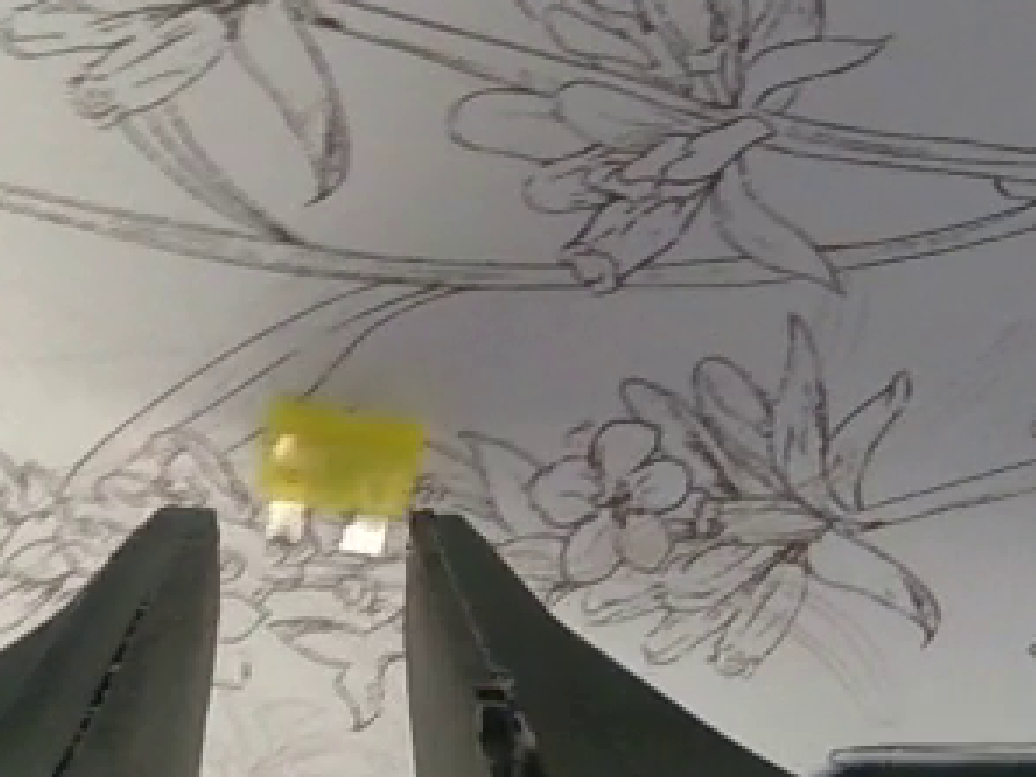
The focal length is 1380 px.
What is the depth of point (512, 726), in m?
0.088
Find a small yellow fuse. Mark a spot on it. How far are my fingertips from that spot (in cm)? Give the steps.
Where the fingertips would meet: pixel (276, 542), depth ≈ 14.9 cm
Small yellow fuse: pixel (344, 463), depth ≈ 16.7 cm
Forward = object depth − fingertip depth = 16.7 − 14.9 = 1.8 cm
Right of the fingertips ≈ 0.7 cm
Down from the fingertips ≈ -0.7 cm
Total distance = √(forward² + right² + down²) = √(1.8² + 0.7² + (-0.7)²) = 2.1 cm
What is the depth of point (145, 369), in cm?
16.5
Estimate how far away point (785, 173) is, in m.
0.156
